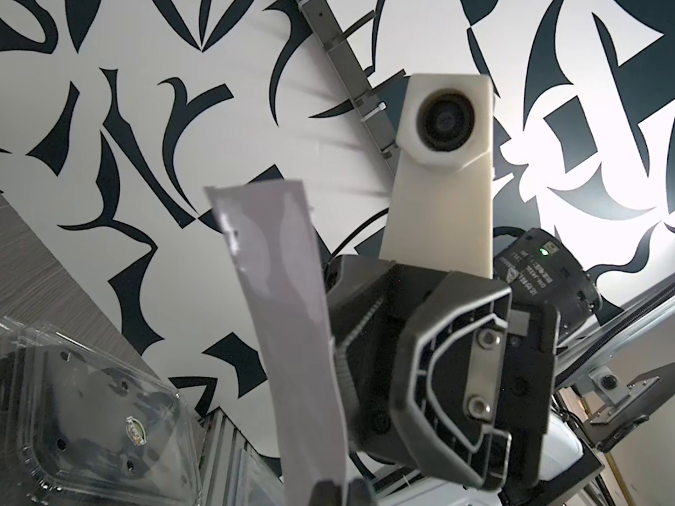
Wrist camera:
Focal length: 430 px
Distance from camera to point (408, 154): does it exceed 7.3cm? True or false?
True.
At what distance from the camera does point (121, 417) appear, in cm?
35.8cm.
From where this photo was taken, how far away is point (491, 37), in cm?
62.6cm.
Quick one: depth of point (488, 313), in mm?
154mm.
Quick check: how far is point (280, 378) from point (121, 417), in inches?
13.2in.
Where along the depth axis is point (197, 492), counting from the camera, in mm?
398mm.
